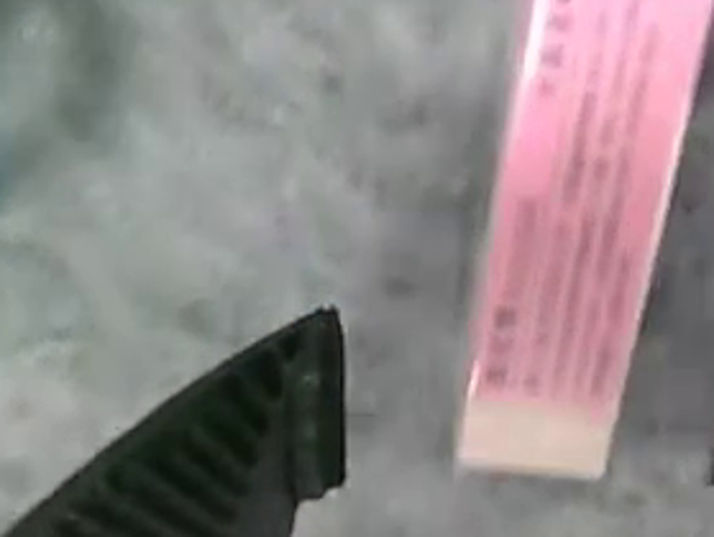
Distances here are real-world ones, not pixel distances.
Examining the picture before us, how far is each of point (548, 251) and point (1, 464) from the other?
7.2 centimetres

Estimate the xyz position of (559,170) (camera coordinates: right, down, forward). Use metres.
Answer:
(0.020, -0.010, 0.111)

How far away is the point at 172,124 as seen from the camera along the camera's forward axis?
0.123 meters

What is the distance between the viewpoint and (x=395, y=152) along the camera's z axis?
0.122 m

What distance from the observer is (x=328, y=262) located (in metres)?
0.128

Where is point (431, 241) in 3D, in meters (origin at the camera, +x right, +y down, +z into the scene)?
(0.008, -0.003, 0.126)

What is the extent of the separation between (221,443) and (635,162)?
0.048m

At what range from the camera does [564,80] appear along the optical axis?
106 mm

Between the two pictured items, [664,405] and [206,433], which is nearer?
[206,433]

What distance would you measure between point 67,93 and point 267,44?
0.022 m

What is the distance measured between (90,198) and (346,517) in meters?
0.049

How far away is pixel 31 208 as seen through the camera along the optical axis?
0.420 ft

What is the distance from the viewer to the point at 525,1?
0.109m

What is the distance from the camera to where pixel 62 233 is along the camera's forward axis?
5.09 inches

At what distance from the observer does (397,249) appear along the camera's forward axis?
0.417ft

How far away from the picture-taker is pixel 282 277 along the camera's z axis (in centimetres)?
13.0

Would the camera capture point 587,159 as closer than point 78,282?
Yes

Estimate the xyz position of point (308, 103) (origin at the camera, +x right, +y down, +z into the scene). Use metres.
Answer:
(-0.005, -0.017, 0.121)
